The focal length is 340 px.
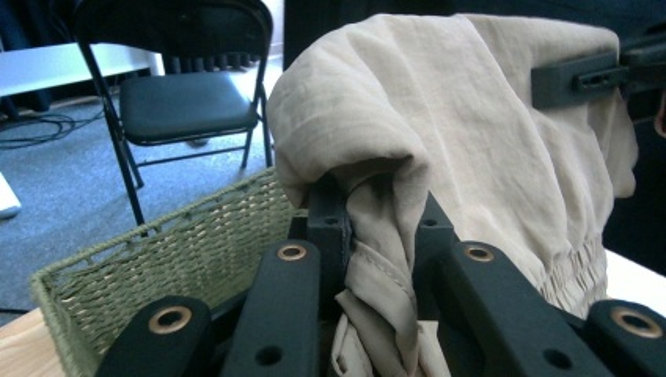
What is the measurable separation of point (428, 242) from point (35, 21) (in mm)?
2080

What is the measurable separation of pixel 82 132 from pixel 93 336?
168.8 centimetres

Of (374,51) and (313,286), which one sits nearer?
(313,286)

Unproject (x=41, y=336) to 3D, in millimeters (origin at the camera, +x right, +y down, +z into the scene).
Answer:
(-261, 133, 304)

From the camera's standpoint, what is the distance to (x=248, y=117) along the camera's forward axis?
101.9 centimetres

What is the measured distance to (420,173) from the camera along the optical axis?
84mm

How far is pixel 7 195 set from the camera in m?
1.20

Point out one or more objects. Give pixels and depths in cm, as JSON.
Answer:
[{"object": "cloth", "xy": [385, 236], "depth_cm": 8.4}]

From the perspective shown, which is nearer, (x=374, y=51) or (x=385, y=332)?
(x=385, y=332)

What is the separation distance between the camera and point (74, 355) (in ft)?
0.62

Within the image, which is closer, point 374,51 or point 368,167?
point 368,167

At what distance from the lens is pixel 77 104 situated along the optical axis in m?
1.77

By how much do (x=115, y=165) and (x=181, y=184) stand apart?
0.31 metres

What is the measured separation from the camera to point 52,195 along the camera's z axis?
1.27 meters

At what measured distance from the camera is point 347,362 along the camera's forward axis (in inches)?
2.93

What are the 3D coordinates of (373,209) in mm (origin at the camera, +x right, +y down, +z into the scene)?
(10, 5, 88)

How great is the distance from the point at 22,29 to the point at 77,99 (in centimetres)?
35.7

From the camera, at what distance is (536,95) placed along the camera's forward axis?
0.19m
